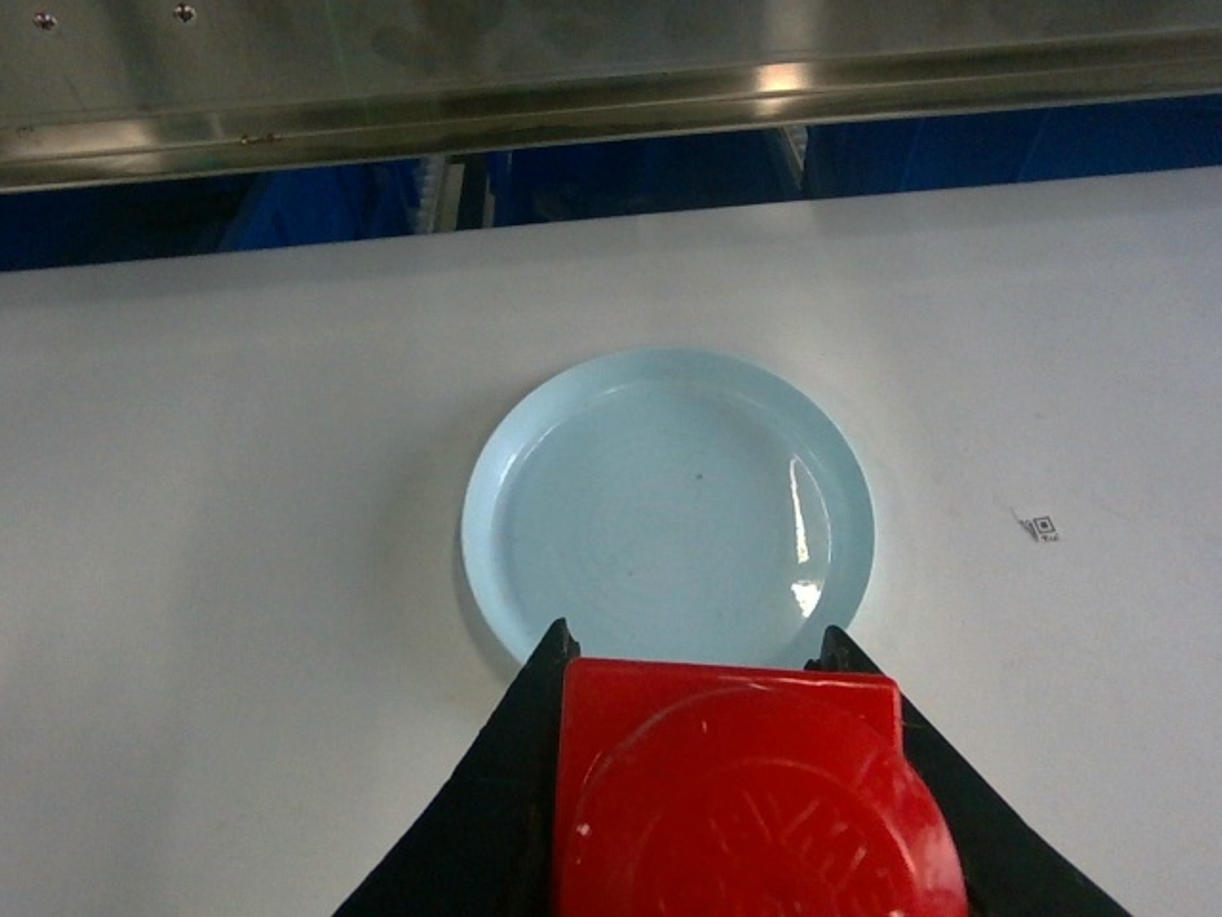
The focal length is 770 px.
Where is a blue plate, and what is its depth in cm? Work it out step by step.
Location: (669, 497)
Edges: (465, 504), (871, 510)
Size in pixels = sqrt((871 - 465)^2 + (510 - 504)^2) = 406 px
Actual size ≈ 18.5 cm
Depth = focal length * actual size / size in pixels = 770 * 18.5 / 406 = 35.1 cm
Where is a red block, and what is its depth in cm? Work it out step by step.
Location: (745, 791)
Edges: (556, 787), (928, 787)
Size in pixels = 928 - 556 = 372 px
Actual size ≈ 3.1 cm
Depth = focal length * actual size / size in pixels = 770 * 3.1 / 372 = 6.4 cm
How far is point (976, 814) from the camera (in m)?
0.066
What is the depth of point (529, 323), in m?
0.424
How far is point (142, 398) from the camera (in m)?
0.406
